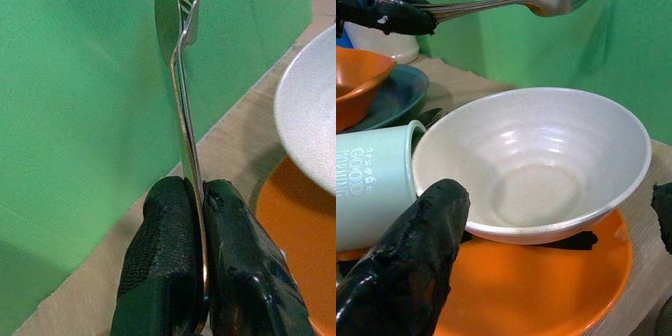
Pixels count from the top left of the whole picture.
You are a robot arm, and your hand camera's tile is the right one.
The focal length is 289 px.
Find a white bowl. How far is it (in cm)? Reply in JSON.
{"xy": [530, 167], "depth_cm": 23.5}
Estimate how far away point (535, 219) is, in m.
0.201
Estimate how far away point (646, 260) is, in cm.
19.5
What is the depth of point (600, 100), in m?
0.221
